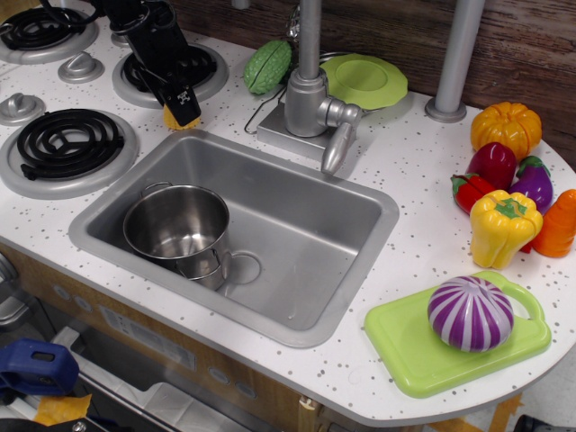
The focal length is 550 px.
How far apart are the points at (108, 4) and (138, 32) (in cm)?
3.4
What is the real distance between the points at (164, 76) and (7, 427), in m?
0.335
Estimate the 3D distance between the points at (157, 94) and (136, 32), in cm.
9.9
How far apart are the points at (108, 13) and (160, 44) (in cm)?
5.4
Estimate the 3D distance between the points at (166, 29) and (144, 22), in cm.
2.3
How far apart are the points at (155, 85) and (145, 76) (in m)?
0.016
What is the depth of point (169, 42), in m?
0.522
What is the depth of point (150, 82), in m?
0.579
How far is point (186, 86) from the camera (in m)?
0.528
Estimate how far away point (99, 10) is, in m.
0.490
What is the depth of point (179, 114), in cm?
54.4
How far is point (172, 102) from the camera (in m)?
0.529
